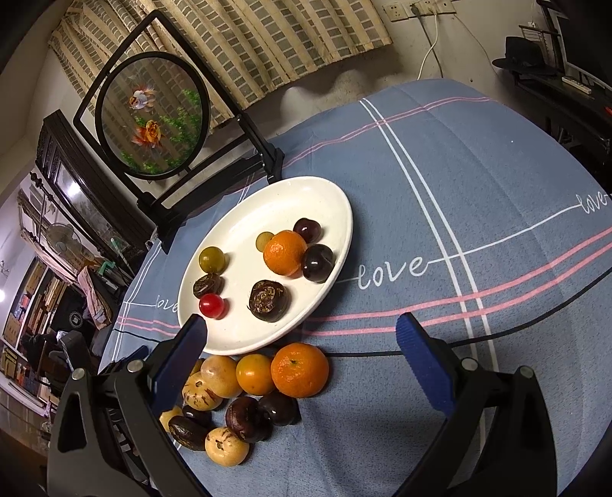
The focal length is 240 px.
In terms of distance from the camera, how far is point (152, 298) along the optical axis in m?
0.41

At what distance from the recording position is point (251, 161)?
44.4 centimetres

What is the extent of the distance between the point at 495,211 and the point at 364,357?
6.82 inches

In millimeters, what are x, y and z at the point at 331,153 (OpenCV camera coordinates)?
(47, -161, 368)

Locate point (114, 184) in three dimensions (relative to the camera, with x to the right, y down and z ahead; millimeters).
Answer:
(-1338, -465, 1216)

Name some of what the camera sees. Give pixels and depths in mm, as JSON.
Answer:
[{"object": "plate", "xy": [267, 206], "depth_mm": 349}]

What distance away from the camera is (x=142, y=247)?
1.40 m

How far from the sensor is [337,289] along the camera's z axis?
0.22m

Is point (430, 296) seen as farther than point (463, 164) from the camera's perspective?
No

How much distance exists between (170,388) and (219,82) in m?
0.44

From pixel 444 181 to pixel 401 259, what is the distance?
0.10 meters

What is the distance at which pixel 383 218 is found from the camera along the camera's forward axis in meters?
0.23

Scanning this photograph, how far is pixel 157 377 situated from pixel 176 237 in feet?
1.80

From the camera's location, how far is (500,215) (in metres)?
0.15

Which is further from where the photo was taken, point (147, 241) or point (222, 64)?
point (147, 241)

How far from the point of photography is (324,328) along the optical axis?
198mm

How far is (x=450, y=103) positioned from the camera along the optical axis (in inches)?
11.14

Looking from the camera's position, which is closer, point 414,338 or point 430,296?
point 414,338
